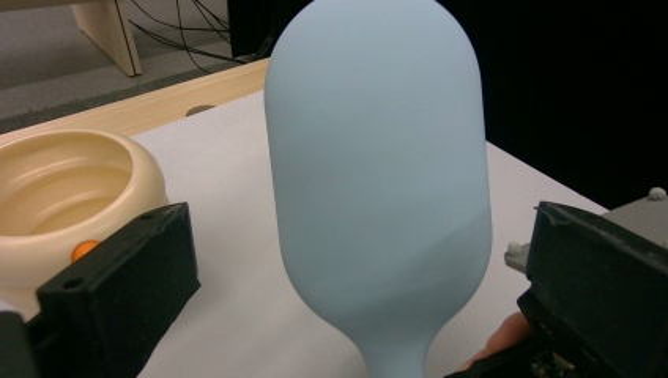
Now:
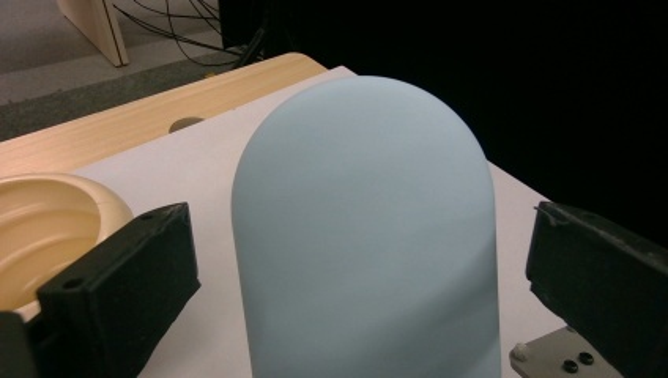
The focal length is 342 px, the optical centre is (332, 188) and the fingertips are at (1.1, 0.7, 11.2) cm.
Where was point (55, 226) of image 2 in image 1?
[91, 183]
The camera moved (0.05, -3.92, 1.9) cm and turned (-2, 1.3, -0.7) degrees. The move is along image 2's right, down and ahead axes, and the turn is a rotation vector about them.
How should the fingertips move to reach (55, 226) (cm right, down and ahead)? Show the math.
Match in image 1: (91, 183)
Lens distortion: small
Without the rotation = (91, 183) rotated by (2, -1.3, 0.7) degrees = (79, 168)
Parallax in y = 168 − 226 = -58 px
Pixels from centre = 168 − 188 = -20 px
Depth = (focal length × move down − pixels from centre × move ahead) / parallax = (342 × (-3.92) − (-20) × 1.9) / (-58) = (-1340.64 − (-38)) / (-58) = -1302.64 / (-58) = 22.5 cm
Right of the camera ≈ -18.4 cm
Down from the camera ≈ 2.5 cm
Offset = (right, down, depth) − fingertips = (-18.4, 2.5, 22.5) − (1.1, 0.7, 11.2) = (-19.5, 1.8, 11.3) cm
Between the fingers? no
